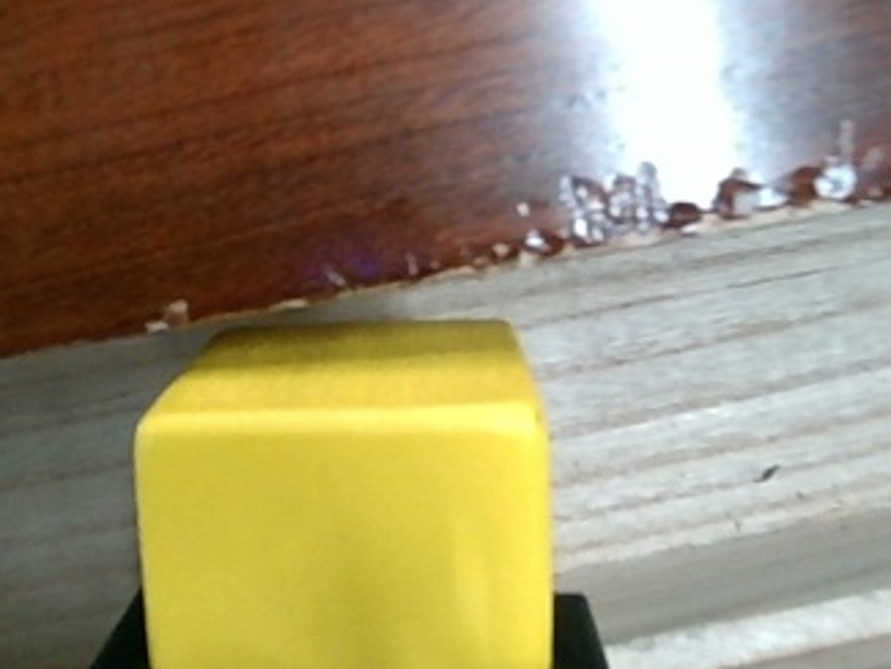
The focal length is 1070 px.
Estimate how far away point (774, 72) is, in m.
0.132
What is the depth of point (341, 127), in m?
0.130
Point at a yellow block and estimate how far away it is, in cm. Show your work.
Position in the image: (338, 478)
Endpoints: (143, 563), (549, 549)
Size in pixels = sqrt((549 - 143)^2 + (563 - 549)^2) = 406 px
True size ≈ 4.8 cm
Distance = focal length * true size / size in pixels = 1070 * 4.8 / 406 = 12.7 cm
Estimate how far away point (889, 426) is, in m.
0.218
